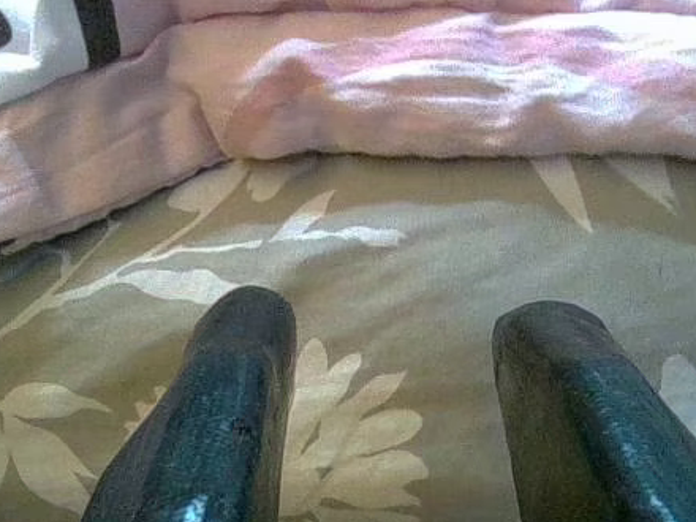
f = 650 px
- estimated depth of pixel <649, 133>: 6.4 inches
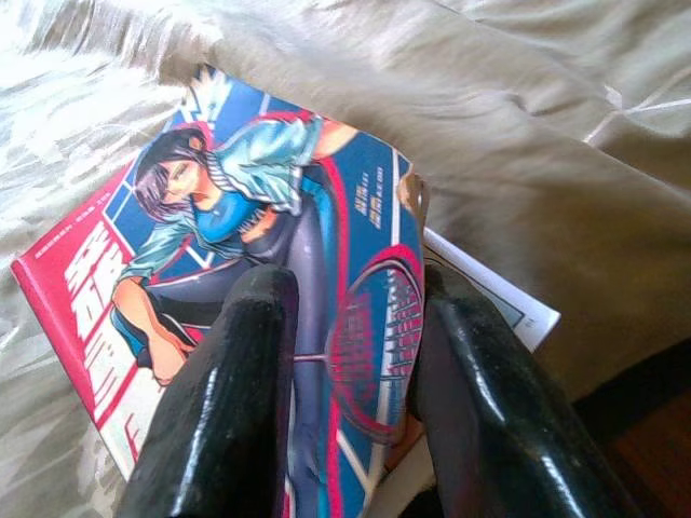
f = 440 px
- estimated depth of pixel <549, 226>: 6.7 inches
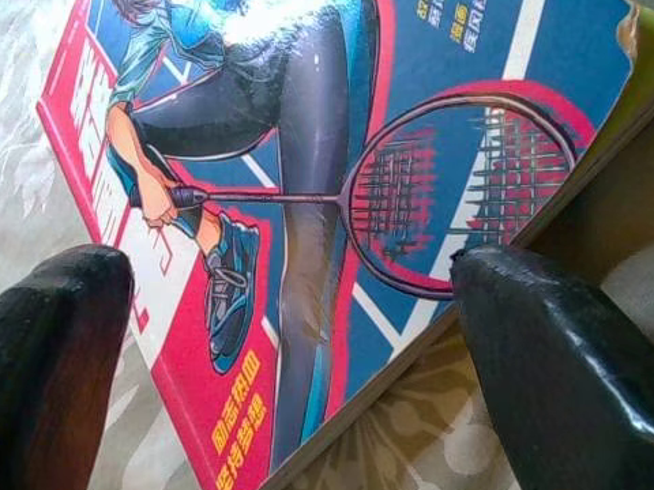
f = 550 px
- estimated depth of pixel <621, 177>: 4.0 inches
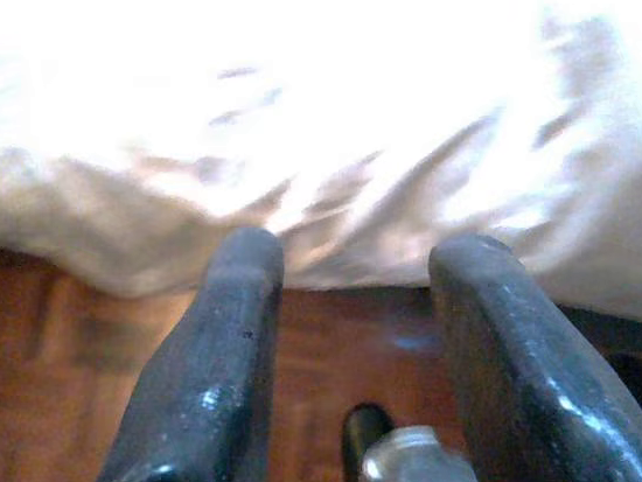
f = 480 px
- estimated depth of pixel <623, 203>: 8.6 inches
